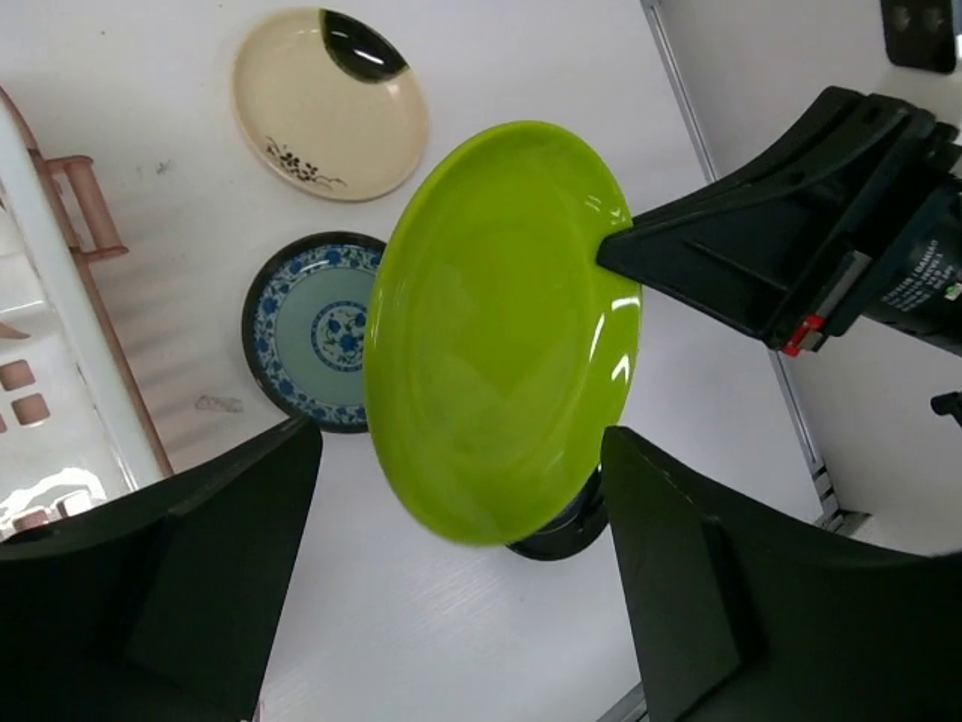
Q: Determine whether the gripper fingers lie to the left or right of the green plate seen at (502, 342) in image coordinates.
A: left
Q: The cream plate seen at (328, 101) stays where it is. Does the green plate seen at (502, 342) need to move up or down in the image to get there?
A: up
Q: To reach the cream plate seen at (328, 101), which is stationary, would the green plate seen at (502, 342) move closer to the camera or farther from the camera?
A: farther
Q: Direction check: does moving the green plate seen at (502, 342) to the cream plate seen at (328, 101) mean going left or right in the image?
A: left
